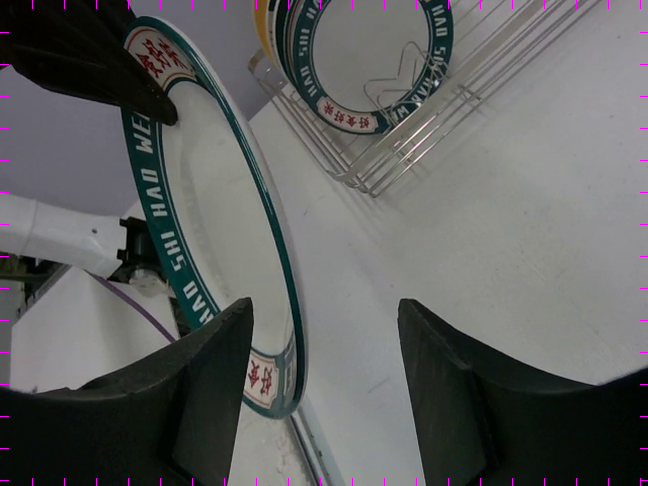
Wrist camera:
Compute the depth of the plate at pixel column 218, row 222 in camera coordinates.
24.6 cm

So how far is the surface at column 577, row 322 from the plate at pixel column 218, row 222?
33.0 cm

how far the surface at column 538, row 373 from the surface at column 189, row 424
7.0 cm

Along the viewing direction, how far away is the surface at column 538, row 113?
45.0 cm

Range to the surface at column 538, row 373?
7.7 cm

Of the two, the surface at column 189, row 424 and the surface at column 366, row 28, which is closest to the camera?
the surface at column 189, row 424

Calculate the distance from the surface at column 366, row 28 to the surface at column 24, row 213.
43.3 cm

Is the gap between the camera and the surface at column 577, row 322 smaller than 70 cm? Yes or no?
yes

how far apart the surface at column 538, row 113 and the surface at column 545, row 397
48.5 cm

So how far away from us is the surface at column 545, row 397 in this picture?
4.8 cm

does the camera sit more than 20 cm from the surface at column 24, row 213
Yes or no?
yes

